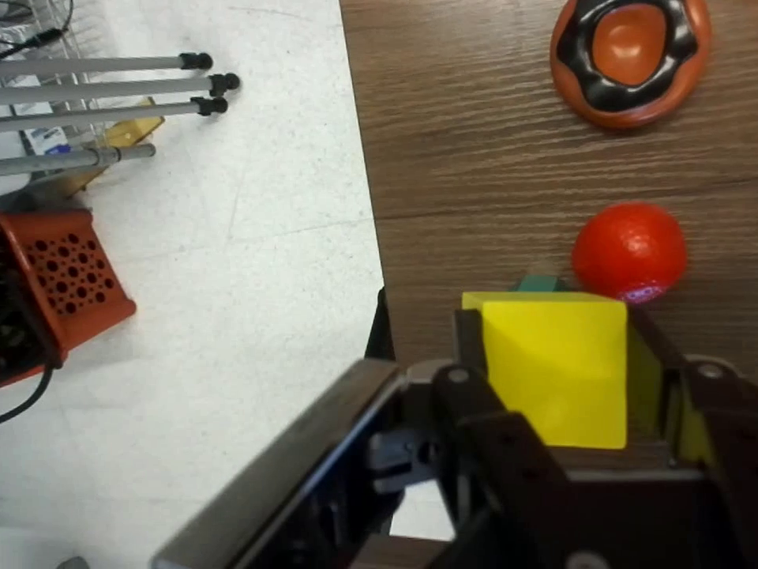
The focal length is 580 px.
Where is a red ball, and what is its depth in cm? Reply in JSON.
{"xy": [628, 254], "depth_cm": 22.8}
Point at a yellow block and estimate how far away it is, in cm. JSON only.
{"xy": [555, 333], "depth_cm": 15.6}
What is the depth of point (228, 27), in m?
1.03
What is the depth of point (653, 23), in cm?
21.3
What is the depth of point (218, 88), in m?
1.01
